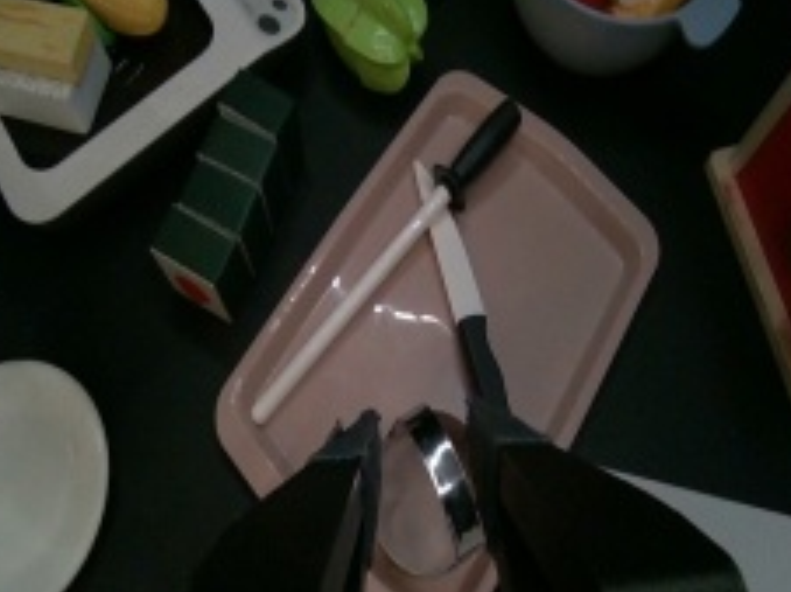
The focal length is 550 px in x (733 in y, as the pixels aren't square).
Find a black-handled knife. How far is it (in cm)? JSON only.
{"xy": [467, 159], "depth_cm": 30.6}
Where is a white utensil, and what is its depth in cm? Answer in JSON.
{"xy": [362, 299], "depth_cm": 29.4}
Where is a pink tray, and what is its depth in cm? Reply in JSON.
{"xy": [596, 253], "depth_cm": 31.2}
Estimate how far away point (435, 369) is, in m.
0.29
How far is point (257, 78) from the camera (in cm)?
29.4
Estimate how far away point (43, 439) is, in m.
0.27
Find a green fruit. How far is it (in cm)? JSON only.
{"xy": [376, 19], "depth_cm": 31.1}
